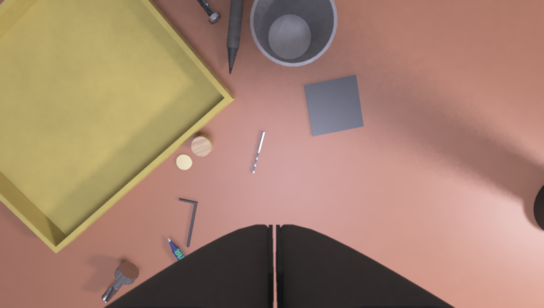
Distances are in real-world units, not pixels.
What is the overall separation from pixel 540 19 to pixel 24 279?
72.9 centimetres

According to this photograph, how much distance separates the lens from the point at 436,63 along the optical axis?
0.372 meters

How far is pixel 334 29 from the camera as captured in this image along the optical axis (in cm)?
28.6

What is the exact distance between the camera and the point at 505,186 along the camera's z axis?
1.310ft

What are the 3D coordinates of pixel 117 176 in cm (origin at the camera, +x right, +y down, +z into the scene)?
(-19.5, 2.9, 39.9)

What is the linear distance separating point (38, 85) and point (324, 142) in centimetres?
35.4

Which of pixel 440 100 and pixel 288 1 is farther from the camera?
pixel 440 100

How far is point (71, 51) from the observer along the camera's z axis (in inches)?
14.60

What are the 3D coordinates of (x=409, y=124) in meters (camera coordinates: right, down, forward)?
(0.168, -0.037, 0.386)

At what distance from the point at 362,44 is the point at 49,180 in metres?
0.424

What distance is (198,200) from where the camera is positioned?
40.7cm

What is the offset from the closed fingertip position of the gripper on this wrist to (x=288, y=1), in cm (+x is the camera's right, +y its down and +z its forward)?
(1.7, -18.9, 21.8)

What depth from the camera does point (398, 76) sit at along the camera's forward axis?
0.375 metres

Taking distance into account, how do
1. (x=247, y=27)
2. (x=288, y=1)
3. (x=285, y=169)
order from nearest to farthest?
(x=288, y=1) < (x=247, y=27) < (x=285, y=169)

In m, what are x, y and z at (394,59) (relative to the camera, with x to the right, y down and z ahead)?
(0.145, -0.112, 0.371)

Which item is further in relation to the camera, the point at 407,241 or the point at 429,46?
the point at 407,241

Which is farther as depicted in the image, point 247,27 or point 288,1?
point 247,27

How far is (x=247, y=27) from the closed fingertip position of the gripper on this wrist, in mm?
317

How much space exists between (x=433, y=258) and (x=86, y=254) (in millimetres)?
464

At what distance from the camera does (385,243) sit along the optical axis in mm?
416

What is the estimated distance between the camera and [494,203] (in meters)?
0.404

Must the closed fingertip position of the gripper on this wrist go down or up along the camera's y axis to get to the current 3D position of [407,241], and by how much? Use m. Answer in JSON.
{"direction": "down", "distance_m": 0.084}

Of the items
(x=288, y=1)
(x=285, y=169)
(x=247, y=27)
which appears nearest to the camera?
(x=288, y=1)

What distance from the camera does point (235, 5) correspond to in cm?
34.9

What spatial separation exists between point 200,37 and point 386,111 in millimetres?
239

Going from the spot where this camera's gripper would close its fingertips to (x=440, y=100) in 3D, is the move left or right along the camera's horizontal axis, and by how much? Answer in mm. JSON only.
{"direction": "right", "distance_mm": 203}

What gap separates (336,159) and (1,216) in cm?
44.5
